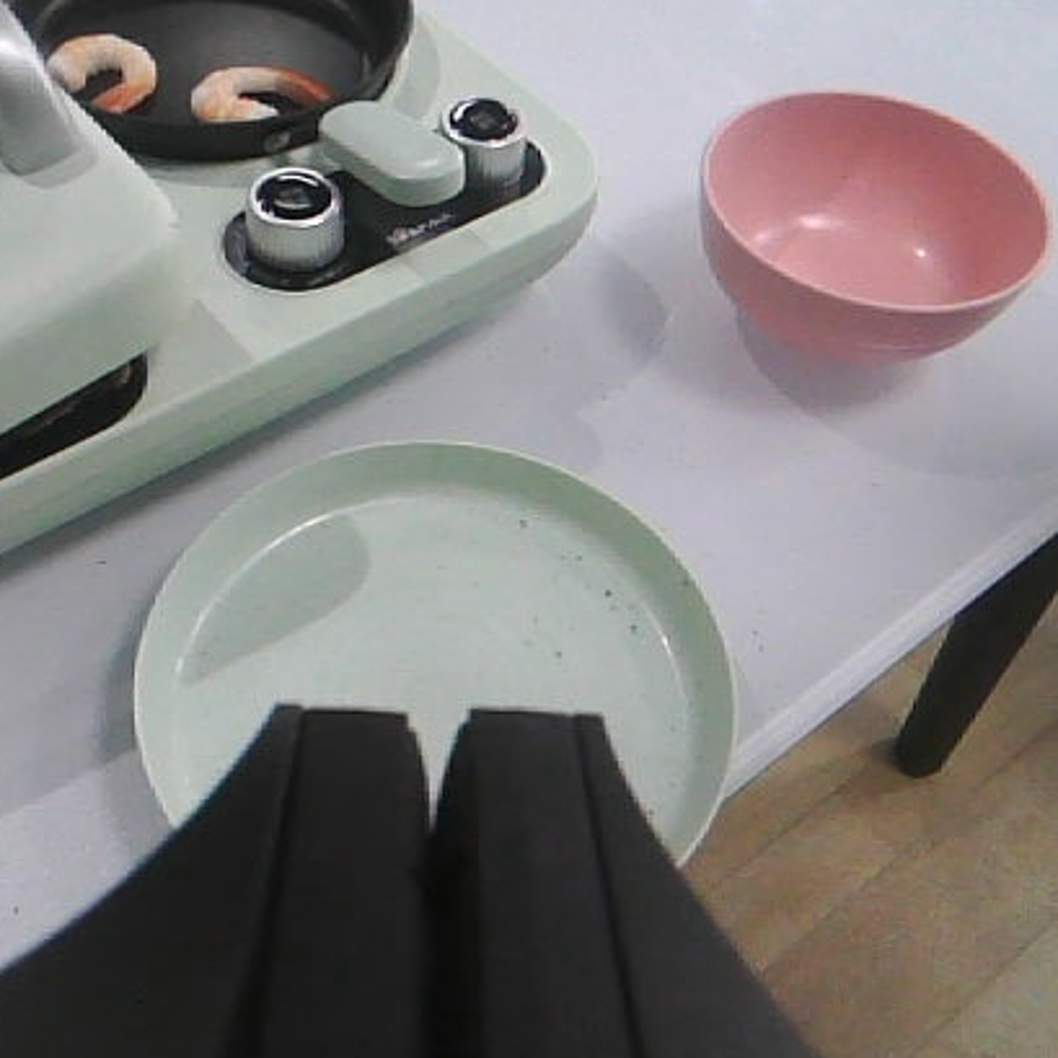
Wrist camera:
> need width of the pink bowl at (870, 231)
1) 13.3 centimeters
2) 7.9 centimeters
1)
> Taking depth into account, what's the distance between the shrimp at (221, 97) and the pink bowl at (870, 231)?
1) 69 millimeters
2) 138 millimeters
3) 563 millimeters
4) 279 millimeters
4)
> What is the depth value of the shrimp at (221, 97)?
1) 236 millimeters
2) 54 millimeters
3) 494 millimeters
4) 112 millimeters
3)
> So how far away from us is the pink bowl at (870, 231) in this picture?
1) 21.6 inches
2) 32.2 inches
1)
